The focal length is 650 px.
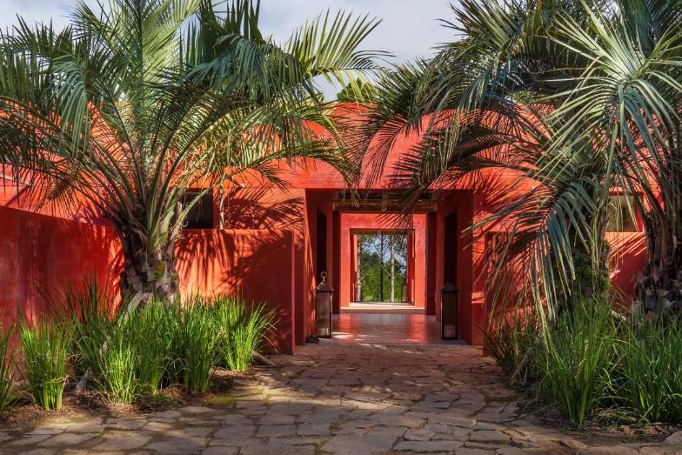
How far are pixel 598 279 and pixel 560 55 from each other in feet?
6.43

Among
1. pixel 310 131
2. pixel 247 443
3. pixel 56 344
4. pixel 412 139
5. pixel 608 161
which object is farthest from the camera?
pixel 412 139

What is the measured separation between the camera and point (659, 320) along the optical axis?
496 centimetres

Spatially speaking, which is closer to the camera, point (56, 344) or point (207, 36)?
point (56, 344)

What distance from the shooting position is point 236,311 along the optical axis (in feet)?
23.3

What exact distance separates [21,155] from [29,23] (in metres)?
1.17

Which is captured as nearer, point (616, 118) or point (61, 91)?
point (616, 118)

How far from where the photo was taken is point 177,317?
240 inches

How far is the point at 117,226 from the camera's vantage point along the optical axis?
6.51m

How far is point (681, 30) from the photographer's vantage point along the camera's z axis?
13.8ft

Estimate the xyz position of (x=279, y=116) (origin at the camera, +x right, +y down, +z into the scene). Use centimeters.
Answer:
(-49, -90, 526)

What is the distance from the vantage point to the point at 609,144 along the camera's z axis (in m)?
3.61

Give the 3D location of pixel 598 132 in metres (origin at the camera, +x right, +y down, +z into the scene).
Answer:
(1.49, -0.55, 3.66)

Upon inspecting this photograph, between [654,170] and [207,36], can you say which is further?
[207,36]

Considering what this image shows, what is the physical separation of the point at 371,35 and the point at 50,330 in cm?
367

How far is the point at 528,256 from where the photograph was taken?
5054 mm

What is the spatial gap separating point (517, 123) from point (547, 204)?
1.35 metres

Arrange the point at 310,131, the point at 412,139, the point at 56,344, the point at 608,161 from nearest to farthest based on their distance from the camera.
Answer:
the point at 608,161 → the point at 56,344 → the point at 310,131 → the point at 412,139

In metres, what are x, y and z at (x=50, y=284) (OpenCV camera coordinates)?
(-2.85, 0.56, 6.55)

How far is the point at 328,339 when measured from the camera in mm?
10279

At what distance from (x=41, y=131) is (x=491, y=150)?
4693 mm

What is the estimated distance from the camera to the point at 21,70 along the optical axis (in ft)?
16.9

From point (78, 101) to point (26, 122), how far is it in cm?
89
